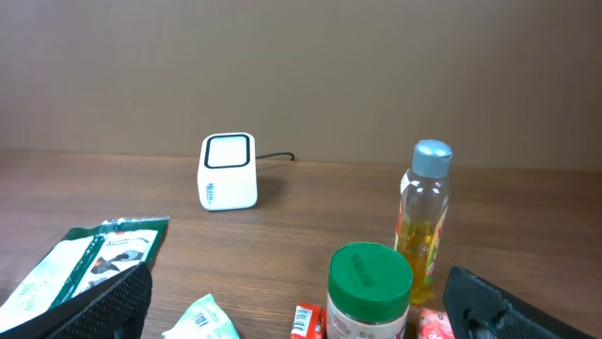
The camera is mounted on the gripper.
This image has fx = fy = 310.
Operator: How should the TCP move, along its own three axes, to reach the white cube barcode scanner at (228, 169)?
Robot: left: 0.106 m, down: 0.119 m, forward: 0.340 m
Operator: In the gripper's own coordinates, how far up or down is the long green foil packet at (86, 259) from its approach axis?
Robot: down: 0.175 m
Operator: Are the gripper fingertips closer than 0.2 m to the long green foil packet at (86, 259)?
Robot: no
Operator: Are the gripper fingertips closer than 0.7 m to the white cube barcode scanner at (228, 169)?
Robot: yes
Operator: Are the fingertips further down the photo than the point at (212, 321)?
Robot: no
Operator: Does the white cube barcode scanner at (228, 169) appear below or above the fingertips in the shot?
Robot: above
